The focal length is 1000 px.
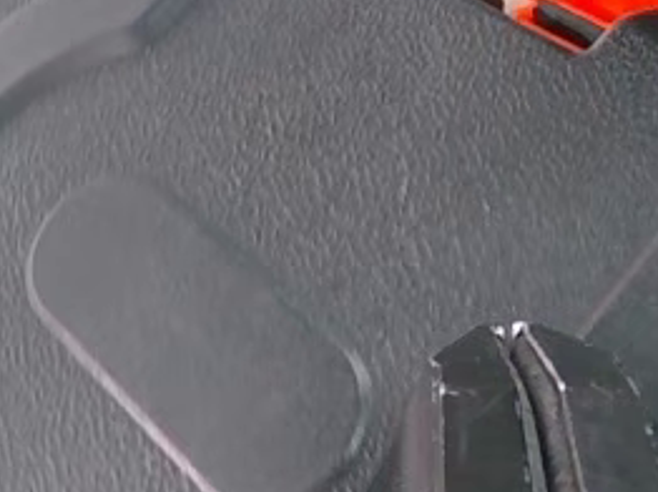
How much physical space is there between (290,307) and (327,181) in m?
0.018

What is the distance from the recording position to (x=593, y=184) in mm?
118

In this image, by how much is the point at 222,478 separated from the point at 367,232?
0.114 ft

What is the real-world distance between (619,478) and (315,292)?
0.058 meters

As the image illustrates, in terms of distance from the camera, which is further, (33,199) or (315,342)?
(33,199)

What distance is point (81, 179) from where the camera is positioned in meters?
0.144

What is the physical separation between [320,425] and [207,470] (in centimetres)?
1.4

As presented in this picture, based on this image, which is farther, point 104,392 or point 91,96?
point 91,96

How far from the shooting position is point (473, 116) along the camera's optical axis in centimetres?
12.9

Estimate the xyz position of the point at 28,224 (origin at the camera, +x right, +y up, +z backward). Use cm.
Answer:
(-4.1, 0.3, -14.2)

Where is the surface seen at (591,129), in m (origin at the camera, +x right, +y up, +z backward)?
(0.032, 0.014, -0.122)

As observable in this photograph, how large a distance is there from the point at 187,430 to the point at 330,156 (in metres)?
0.040

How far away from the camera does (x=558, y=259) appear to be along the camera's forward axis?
0.378 ft

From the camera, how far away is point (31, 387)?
0.420 ft

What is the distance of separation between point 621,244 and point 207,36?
0.070 m

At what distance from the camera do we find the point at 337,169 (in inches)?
5.14

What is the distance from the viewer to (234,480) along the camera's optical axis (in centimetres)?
11.1

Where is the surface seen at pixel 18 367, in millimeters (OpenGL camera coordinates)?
(-39, -16, -130)

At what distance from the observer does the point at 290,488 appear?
10.8 centimetres

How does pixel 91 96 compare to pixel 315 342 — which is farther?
pixel 91 96

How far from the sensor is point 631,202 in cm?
11.5
